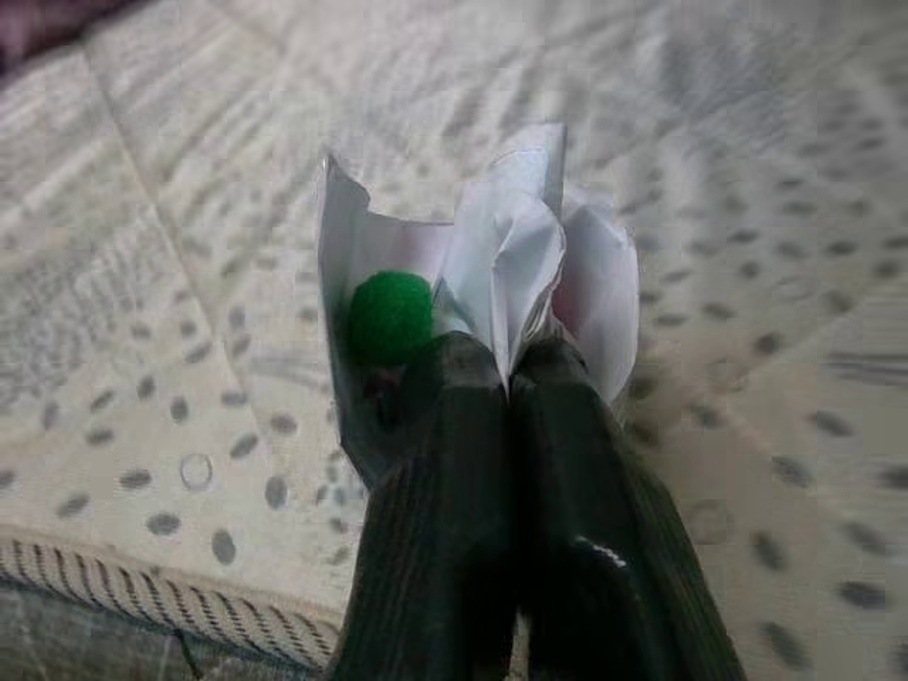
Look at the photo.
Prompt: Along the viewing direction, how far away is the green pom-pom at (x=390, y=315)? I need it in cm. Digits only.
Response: 10.2

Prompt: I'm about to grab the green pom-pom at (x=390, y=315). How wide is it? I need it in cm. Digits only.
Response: 1.5

